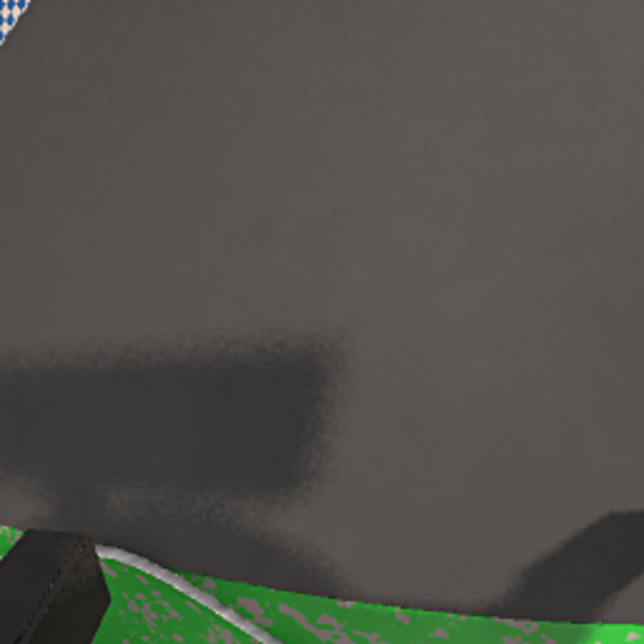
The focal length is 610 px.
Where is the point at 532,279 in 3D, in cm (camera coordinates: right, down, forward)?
(2.9, -0.6, 8.0)

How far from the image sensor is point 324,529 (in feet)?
0.39

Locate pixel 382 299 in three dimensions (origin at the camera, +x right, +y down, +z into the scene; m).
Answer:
(0.009, -0.003, 0.090)

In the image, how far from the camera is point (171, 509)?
136mm

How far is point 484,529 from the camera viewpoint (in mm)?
104

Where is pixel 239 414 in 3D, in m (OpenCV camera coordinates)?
(-0.016, 0.017, 0.112)

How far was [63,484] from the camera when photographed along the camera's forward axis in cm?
15.0

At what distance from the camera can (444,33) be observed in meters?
0.07

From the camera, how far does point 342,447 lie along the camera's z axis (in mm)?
107

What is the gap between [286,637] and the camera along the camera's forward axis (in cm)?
14.7

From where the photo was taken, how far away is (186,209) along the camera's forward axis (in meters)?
0.10

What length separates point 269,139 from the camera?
0.08 meters
